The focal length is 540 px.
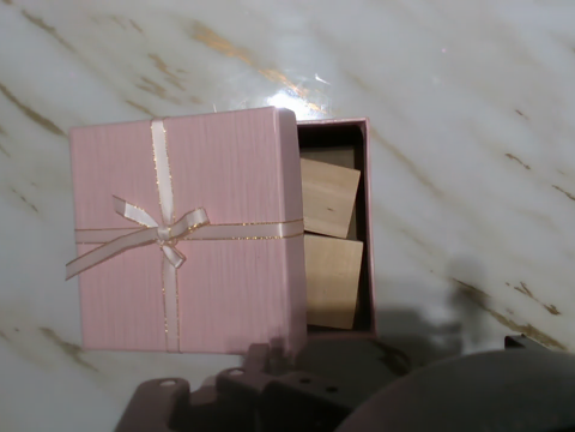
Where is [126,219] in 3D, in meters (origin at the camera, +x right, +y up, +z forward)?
(-0.105, -0.002, 0.353)

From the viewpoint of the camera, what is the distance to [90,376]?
43.1cm

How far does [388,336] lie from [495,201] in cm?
13.5

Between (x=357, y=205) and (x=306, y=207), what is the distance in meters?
0.042

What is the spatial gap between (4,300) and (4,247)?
4.2 centimetres

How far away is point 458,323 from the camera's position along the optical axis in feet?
1.401

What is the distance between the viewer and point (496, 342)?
427 mm

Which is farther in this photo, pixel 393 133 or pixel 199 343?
pixel 393 133

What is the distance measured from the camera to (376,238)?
0.427 metres

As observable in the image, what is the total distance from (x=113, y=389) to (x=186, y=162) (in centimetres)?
20.7

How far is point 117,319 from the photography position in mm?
361

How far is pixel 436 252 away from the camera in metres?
0.426

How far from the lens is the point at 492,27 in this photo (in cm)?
42.2

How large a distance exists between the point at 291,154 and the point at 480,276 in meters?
0.195

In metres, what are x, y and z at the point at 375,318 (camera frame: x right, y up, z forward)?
(0.058, -0.068, 0.357)

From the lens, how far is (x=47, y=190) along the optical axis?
1.407 ft

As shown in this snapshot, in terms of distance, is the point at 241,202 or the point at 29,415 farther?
the point at 29,415

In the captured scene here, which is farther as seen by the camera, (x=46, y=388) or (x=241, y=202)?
(x=46, y=388)

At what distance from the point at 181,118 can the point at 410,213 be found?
19.4 cm

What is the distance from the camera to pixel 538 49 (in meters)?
0.422

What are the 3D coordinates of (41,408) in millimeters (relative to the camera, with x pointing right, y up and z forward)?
(-195, -152, 432)
